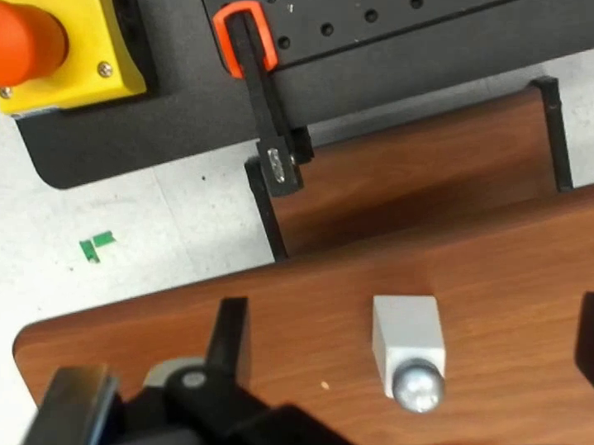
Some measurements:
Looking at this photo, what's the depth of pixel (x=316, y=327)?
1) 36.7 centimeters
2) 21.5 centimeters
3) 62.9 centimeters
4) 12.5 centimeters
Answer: 1
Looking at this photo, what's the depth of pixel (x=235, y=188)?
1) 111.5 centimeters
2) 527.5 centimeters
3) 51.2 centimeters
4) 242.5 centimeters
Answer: 1
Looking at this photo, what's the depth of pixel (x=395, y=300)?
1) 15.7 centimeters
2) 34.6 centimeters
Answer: 2
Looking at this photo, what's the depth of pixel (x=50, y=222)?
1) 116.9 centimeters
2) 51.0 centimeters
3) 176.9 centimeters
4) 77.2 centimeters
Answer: 1
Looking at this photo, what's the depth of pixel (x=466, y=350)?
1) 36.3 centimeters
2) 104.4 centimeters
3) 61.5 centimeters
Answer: 1
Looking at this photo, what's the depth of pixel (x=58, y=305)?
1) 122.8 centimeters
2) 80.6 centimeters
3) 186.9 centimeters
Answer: 1
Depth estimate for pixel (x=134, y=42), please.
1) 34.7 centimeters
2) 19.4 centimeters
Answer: 1
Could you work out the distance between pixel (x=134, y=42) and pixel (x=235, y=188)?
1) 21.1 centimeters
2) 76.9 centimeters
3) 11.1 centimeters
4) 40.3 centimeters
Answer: 2
